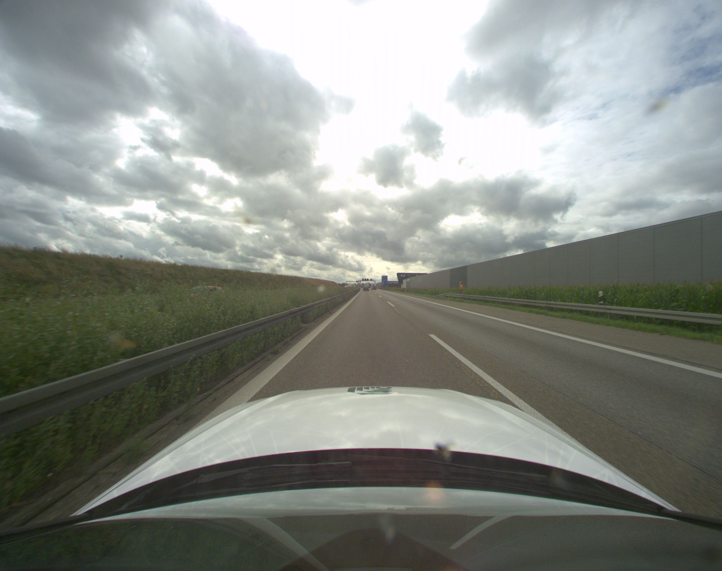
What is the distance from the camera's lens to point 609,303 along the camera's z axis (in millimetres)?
14265

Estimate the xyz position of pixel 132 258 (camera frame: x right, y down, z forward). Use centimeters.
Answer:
(-2803, -305, 3237)

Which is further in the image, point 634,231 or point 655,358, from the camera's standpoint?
point 634,231

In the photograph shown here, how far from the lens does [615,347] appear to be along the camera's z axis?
6382 millimetres

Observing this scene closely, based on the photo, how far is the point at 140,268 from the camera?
31510 mm

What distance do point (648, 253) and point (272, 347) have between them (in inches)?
3032

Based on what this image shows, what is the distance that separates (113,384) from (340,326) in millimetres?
7632

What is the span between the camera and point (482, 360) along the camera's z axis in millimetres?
5427

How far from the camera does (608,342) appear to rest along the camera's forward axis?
6.96 metres

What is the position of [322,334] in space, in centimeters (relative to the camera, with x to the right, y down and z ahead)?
(-136, 160, 856)

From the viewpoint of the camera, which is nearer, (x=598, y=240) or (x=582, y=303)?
(x=582, y=303)

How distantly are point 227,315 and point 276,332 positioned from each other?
2.05 metres

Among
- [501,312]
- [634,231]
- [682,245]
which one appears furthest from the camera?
[634,231]

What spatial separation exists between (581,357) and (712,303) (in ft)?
31.0

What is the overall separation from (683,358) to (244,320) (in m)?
9.13

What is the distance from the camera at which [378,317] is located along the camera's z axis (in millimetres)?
13165

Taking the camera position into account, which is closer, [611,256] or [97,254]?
[97,254]

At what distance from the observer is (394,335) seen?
8347 mm

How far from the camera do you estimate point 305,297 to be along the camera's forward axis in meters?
12.2

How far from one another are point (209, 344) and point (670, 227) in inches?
3024

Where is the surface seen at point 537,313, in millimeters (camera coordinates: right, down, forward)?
(10040, 1716, 15825)

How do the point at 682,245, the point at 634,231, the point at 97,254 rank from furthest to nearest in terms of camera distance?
1. the point at 634,231
2. the point at 682,245
3. the point at 97,254

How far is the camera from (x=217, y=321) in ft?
16.2
